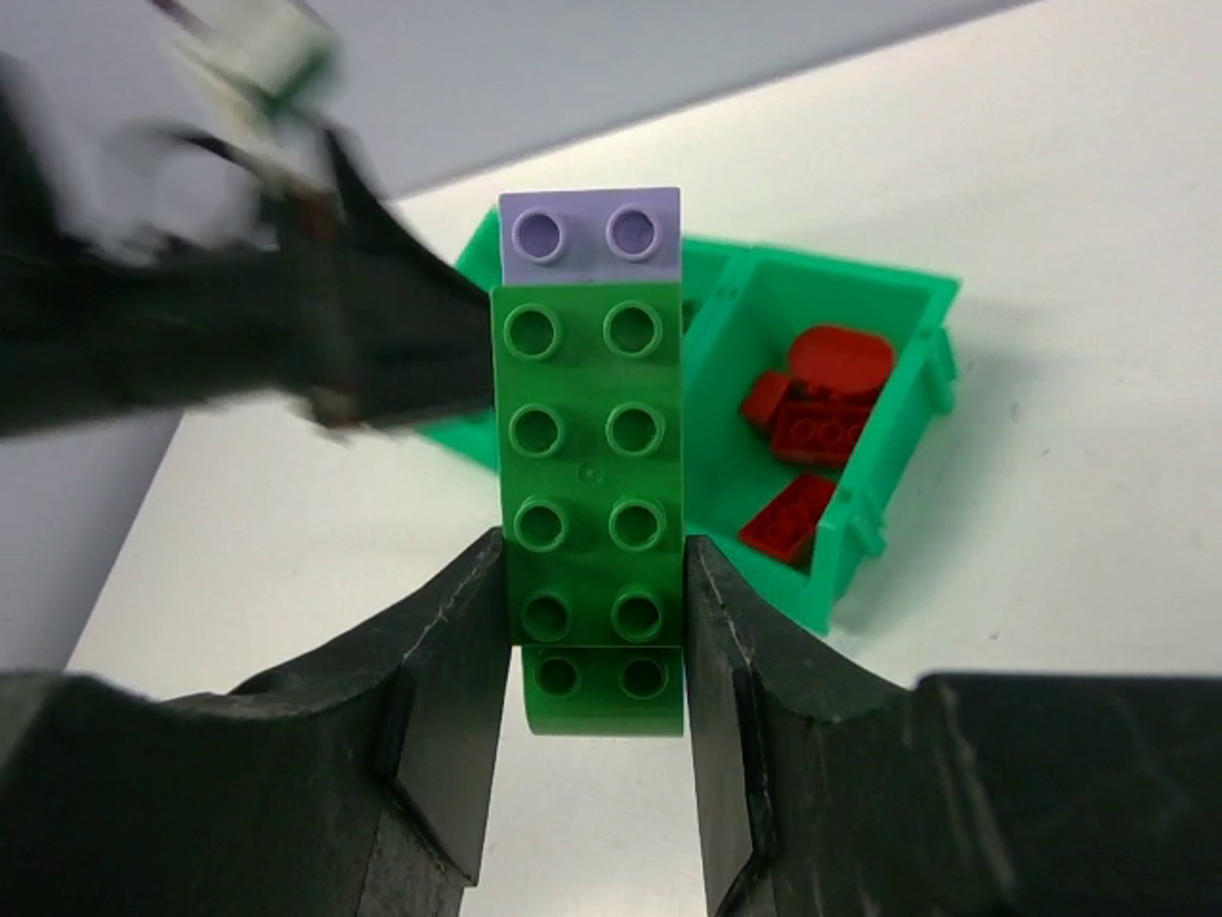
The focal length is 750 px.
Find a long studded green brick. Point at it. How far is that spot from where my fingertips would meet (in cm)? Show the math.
Where the fingertips would meet: pixel (599, 548), depth ≈ 14.9 cm
Long studded green brick: pixel (587, 354), depth ≈ 12.2 cm
Ahead = object depth - fingertip depth = 12.2 - 14.9 = -2.7 cm
Right of the fingertips ≈ -0.1 cm
Down from the fingertips ≈ -3.5 cm
Distance = √(ahead² + right² + down²) = √((-2.7)² + (-0.1)² + (-3.5)²) = 4.4 cm
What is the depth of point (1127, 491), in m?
0.346
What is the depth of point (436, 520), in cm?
56.0
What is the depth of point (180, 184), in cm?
87.7
